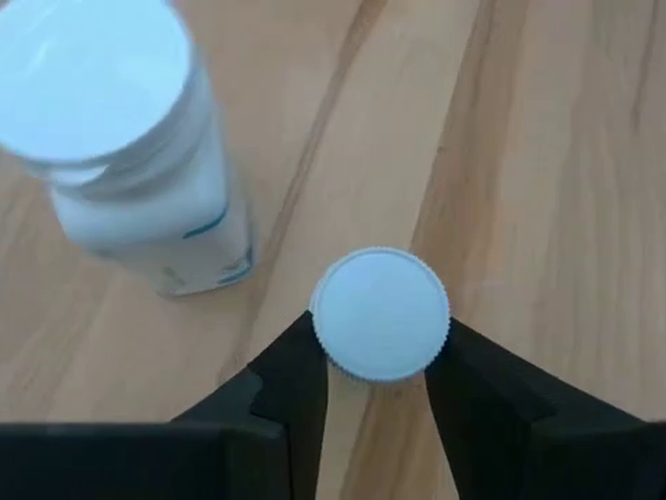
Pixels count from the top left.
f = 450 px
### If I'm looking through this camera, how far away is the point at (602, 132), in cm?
17.3 centimeters.

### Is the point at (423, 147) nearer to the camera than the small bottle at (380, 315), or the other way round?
The small bottle at (380, 315).

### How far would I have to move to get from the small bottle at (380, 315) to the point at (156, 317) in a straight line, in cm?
9.1 centimeters.

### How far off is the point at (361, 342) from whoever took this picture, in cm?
8.1 centimeters.

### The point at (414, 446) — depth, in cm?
13.7 centimeters.

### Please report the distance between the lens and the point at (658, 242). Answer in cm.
16.1 centimeters.

